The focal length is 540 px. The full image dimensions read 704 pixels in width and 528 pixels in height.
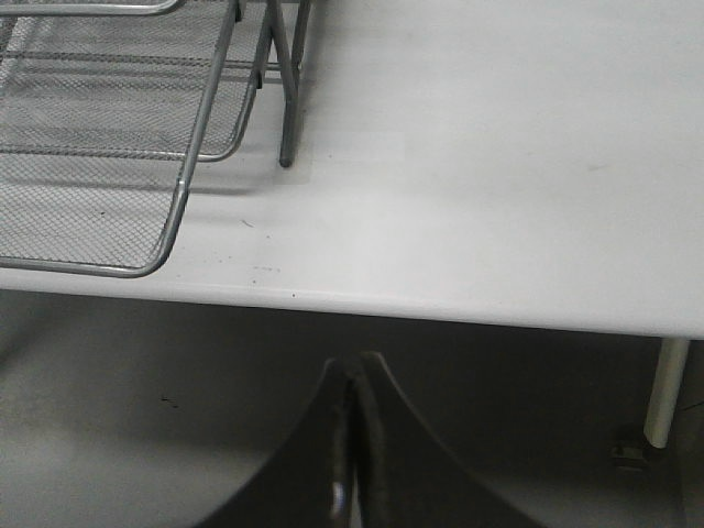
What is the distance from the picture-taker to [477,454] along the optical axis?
3.314 ft

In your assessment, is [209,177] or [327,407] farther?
[209,177]

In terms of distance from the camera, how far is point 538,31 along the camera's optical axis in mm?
486

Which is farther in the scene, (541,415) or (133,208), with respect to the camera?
(541,415)

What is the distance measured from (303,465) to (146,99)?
1.519 ft

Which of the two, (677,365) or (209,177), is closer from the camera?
(209,177)

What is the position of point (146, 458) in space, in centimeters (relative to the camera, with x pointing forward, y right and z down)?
(107.7, -39.8, 40.8)

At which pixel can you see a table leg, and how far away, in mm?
[664,391], 869 mm

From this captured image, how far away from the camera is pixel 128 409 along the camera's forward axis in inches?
44.17

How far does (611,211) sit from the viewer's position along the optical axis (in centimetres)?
40.6

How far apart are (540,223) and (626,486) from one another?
2.569 ft

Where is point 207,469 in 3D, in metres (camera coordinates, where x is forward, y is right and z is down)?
(1.056, -0.273, 0.421)

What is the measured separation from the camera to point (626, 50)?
46.9 centimetres

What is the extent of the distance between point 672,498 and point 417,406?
45.9cm

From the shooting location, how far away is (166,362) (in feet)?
3.776

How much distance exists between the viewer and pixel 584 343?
42.29 inches

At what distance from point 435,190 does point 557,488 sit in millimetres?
781

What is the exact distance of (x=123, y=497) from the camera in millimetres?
1049
